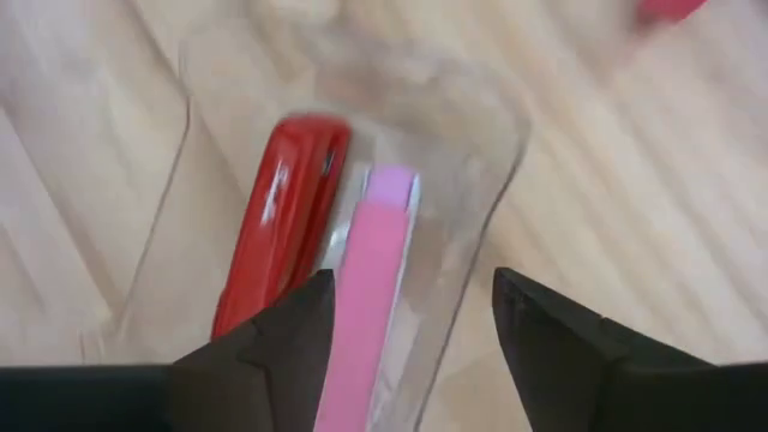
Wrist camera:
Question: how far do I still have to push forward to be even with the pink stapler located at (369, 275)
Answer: 3.4 in in the pointing direction.

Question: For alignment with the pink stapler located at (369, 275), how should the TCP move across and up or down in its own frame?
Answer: It's 0.7 in to the left and 1.7 in down.

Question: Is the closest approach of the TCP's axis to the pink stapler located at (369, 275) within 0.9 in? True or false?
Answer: False

